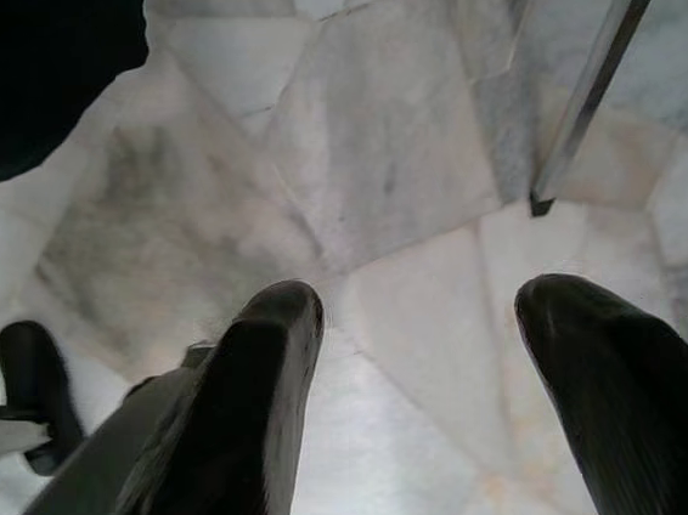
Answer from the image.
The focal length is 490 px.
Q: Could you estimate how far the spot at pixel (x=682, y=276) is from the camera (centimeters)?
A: Approximately 64.5cm.
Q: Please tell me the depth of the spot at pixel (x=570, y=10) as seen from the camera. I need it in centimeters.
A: About 63.8cm from the camera.
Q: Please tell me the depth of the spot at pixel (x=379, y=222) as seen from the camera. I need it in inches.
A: Its depth is about 24.9in.
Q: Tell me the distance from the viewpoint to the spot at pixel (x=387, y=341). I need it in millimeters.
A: It's roughly 630mm from the lens.
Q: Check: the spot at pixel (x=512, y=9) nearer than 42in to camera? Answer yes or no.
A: Yes.
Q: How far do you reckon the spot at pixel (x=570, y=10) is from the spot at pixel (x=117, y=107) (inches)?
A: Best guess: 23.5in.
